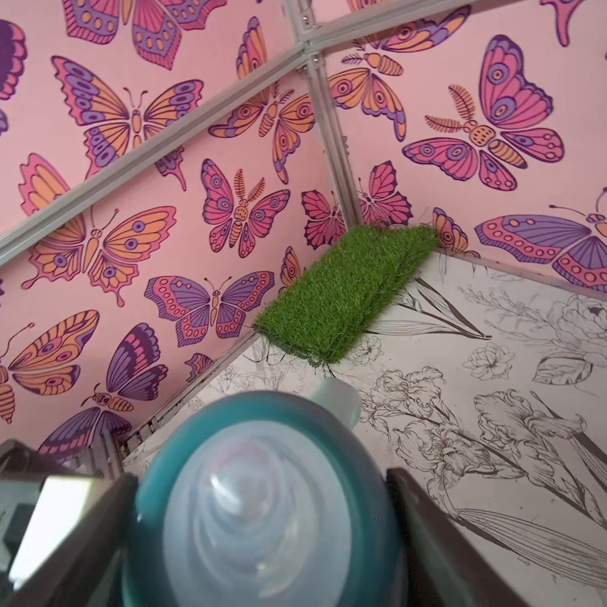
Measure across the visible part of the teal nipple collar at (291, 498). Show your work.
Physical size ≈ 6.1 cm
Edges: (135, 498), (390, 498)
Size in pixels = 390 − 135 = 255 px
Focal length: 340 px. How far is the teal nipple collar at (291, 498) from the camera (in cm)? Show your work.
Depth = focal length × physical size ÷ size in pixels = 340 × 6.1 ÷ 255 = 8.1 cm
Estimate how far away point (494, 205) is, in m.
0.565
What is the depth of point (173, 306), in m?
0.698
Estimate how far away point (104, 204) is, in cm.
57.1
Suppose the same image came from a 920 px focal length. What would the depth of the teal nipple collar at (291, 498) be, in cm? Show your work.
Depth = focal length × physical size ÷ size in pixels = 920 × 6.1 ÷ 255 = 22.0 cm
